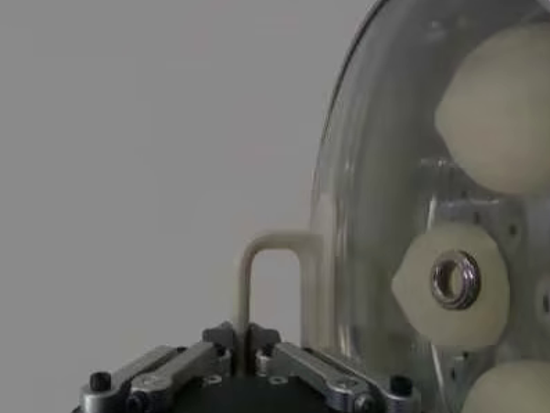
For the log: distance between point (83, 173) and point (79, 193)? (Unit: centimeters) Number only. 2.4
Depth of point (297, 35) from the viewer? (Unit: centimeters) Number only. 57.0
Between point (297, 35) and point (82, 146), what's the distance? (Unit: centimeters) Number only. 29.3
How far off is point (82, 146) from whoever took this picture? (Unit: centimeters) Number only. 52.4
